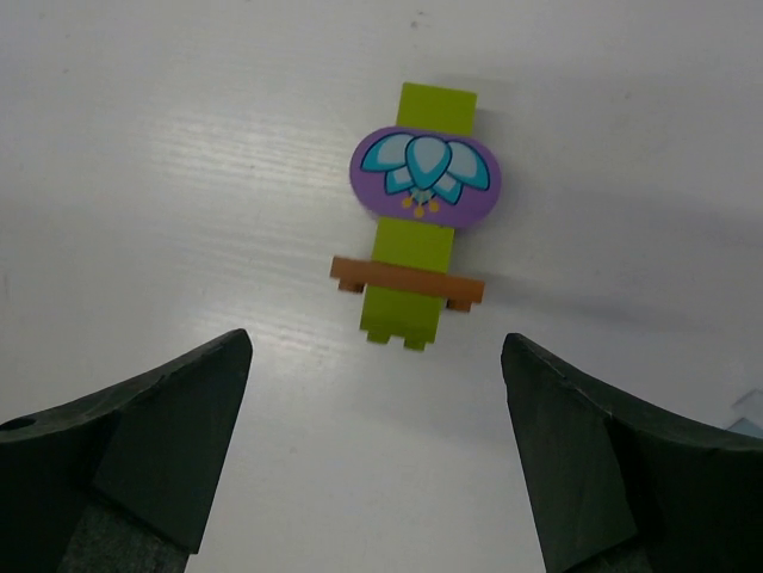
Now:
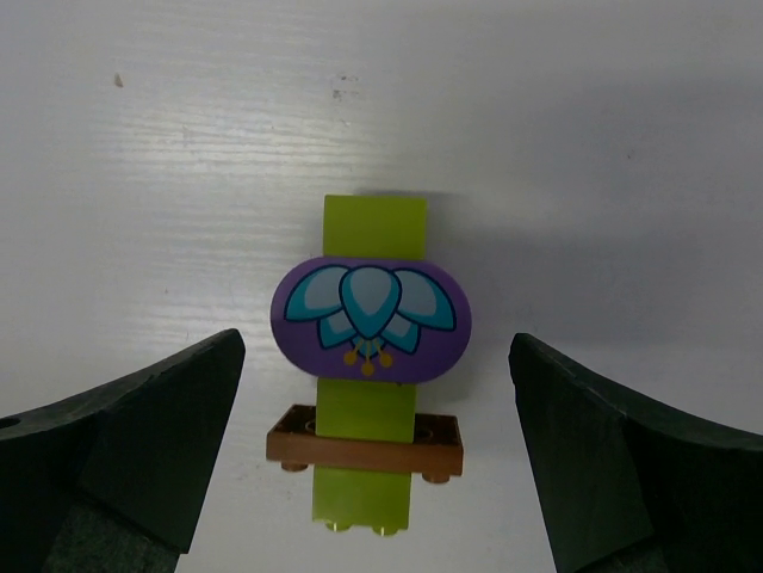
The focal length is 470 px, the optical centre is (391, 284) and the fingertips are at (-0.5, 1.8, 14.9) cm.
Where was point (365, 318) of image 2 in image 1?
[422, 174]
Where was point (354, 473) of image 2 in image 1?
[397, 292]
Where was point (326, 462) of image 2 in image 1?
[376, 282]
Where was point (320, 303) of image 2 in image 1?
[389, 160]
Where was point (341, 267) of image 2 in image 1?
[408, 135]
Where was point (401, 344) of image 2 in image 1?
[446, 196]
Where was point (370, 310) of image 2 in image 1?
[426, 169]
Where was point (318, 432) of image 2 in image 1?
[373, 258]
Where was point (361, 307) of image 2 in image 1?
[420, 166]
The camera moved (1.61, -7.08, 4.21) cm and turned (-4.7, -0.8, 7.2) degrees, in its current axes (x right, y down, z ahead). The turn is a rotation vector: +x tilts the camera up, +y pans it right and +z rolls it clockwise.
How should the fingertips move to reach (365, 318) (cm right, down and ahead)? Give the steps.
In image 1: (422, 174)
Lens distortion: small
With the camera's turn undone = (422, 174) rotated by (4.7, 0.8, -7.2) degrees = (413, 129)
Parallax in y = 129 - 318 = -189 px
Pixels from centre = 129 - 284 = -155 px
Depth = (focal length * move down - pixels from centre * move ahead) / parallax = (470 * (-7.08) - (-155) * 4.21) / (-189) = (-3327.6 - (-652.55)) / (-189) = -2675.05 / (-189) = 14.2 cm
Right of the camera = (x - centre x) * depth / focal length = (365 - 391) * 14.2 / 470 = -0.8 cm
Down from the camera = (y - centre y) * depth / focal length = (318 - 284) * 14.2 / 470 = 1.0 cm
From the fingertips = (right, down, depth) - fingertips = (-0.8, 1.0, 14.2) - (-0.5, 1.8, 14.9) = (-0.3, -0.8, -0.7) cm
Would the fingertips close on that exact spot? maybe
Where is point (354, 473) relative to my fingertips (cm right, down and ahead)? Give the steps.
In image 1: (397, 292)
Lens distortion: small
With the camera's turn undone = (397, 292) rotated by (4.7, 0.8, -7.2) degrees = (402, 252)
Parallax in y = 252 - 473 = -221 px
Pixels from centre = 252 - 284 = -32 px
Depth = (focal length * move down - pixels from centre * move ahead) / parallax = (470 * (-7.08) - (-32) * 4.21) / (-221) = (-3327.6 - (-134.72)) / (-221) = -3192.88 / (-221) = 14.4 cm
Right of the camera = (x - centre x) * depth / focal length = (354 - 391) * 14.4 / 470 = -1.1 cm
Down from the camera = (y - centre y) * depth / focal length = (473 - 284) * 14.4 / 470 = 5.8 cm
From the fingertips = (right, down, depth) - fingertips = (-1.1, 5.8, 14.4) - (-0.5, 1.8, 14.9) = (-0.6, 4.0, -0.5) cm
Would the fingertips close on that exact spot? no
